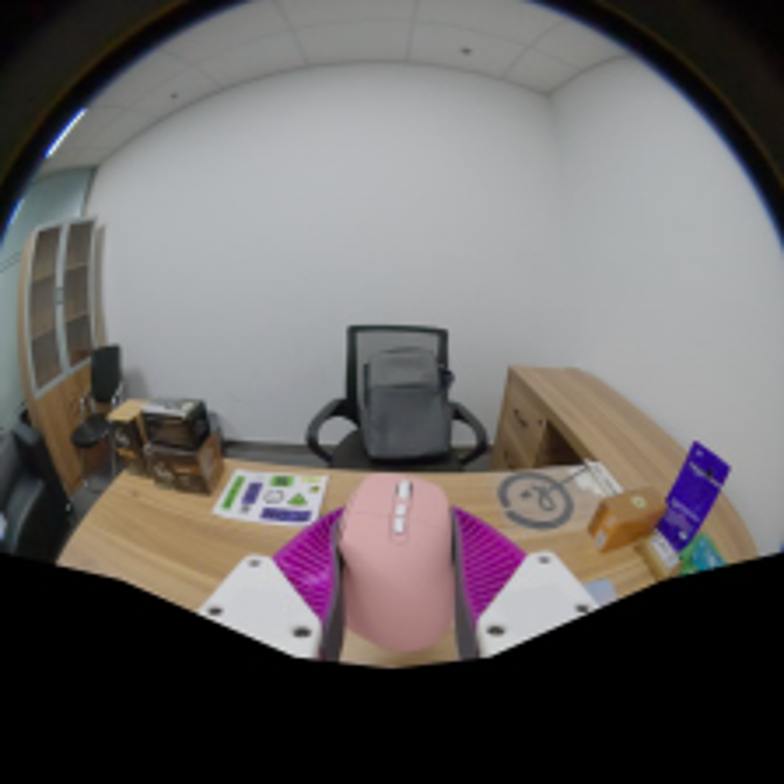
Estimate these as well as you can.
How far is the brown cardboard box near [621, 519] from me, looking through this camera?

about 34.4 cm

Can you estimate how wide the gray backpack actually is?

about 31.2 cm

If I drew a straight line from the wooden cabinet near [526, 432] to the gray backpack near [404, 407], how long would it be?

about 48.8 cm

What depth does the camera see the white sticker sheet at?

about 50.3 cm

